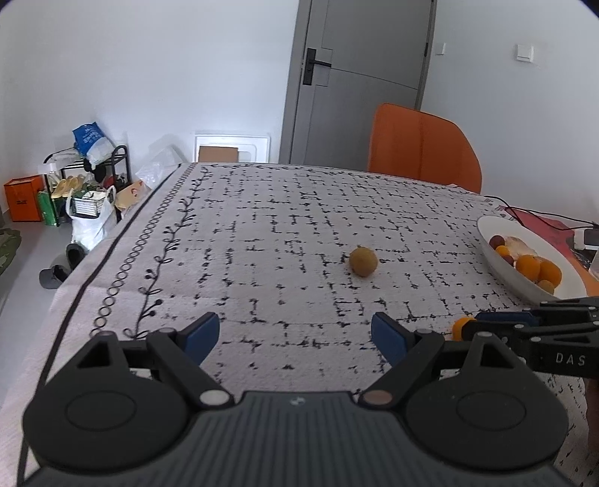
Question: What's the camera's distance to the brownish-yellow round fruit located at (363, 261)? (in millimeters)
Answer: Around 248 millimeters

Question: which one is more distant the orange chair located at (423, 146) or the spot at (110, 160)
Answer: The spot at (110, 160)

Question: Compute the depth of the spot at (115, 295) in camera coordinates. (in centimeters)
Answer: Around 18.6 centimeters

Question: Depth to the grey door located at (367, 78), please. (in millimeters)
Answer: Around 1416 millimeters

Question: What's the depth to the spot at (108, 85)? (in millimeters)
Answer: Around 1200 millimeters

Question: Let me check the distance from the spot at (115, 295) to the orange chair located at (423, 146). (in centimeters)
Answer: Around 90.0 centimeters

